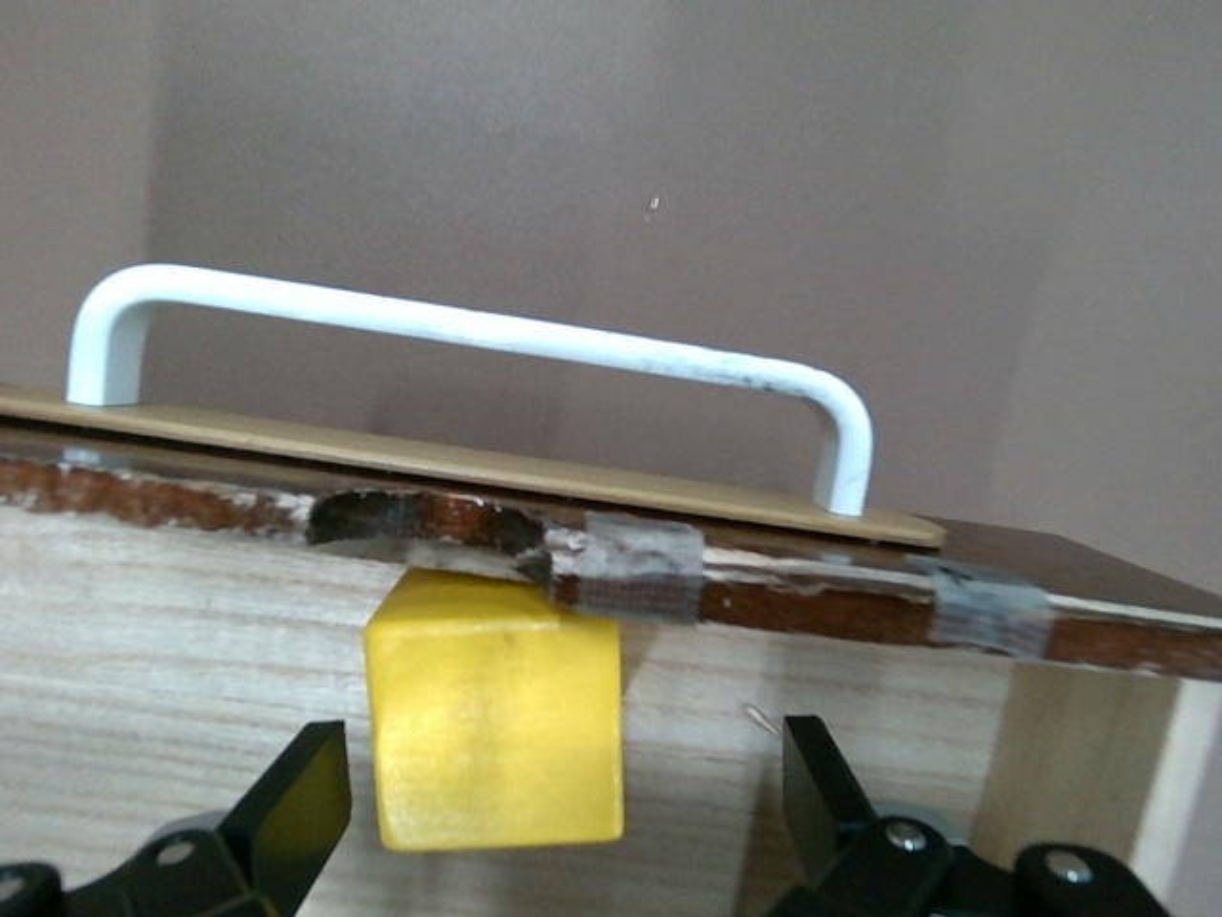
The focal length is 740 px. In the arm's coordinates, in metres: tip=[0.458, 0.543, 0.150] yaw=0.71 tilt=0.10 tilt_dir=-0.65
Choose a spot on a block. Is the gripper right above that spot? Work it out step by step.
Block: pixel (497, 711)
Where the gripper would land: (566, 730)
Offset right in the picture ~ -0.011 m
Offset up in the picture ~ 0.020 m
Picture right, in the arm's axes = (cos(yaw), sin(yaw)) = (cos(0.71), sin(0.71)) = (0.758, 0.652)
Picture up, in the arm's axes = (-sin(yaw), cos(yaw)) = (-0.652, 0.758)
Move = offset right * picture right + offset up * picture up = -0.011 * (0.758, 0.652) + 0.020 * (-0.652, 0.758) = (-0.021, 0.008) m
Goal = tip + move = (0.458, 0.543) + (-0.021, 0.008) = (0.437, 0.551) m
Length of the move = sqrt((-0.021)**2 + 0.008**2) = 0.022 m
Lined up (within 0.02 m)? 0.022 >= 0.02, so no
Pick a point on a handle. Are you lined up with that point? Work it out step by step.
Handle: pixel (478, 335)
Where the gripper would land: (566, 730)
Offset right in the picture ~ -0.015 m
Offset up in the picture ~ 0.087 m
Picture right, in the arm's axes = (cos(yaw), sin(yaw)) = (cos(0.71), sin(0.71)) = (0.758, 0.652)
Picture up, in the arm's axes = (-sin(yaw), cos(yaw)) = (-0.652, 0.758)
Move = offset right * picture right + offset up * picture up = -0.015 * (0.758, 0.652) + 0.087 * (-0.652, 0.758) = (-0.068, 0.056) m
Goal = tip + move = (0.458, 0.543) + (-0.068, 0.056) = (0.390, 0.599) m
Length of the move = sqrt((-0.068)**2 + 0.056**2) = 0.088 m
Lined up (within 0.02 m)? 0.088 >= 0.02, so no
